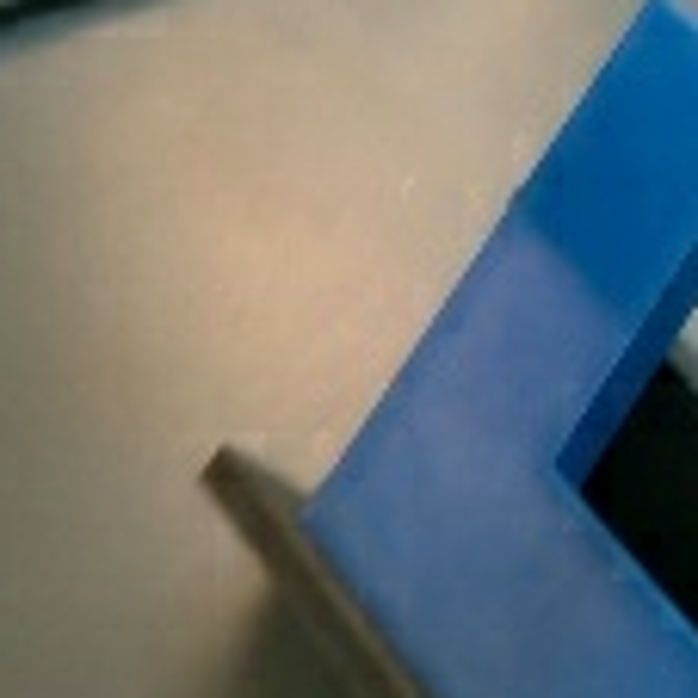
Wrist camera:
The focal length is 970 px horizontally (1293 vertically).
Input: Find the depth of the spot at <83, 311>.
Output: around 235 mm
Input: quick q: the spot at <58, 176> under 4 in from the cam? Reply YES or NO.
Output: NO
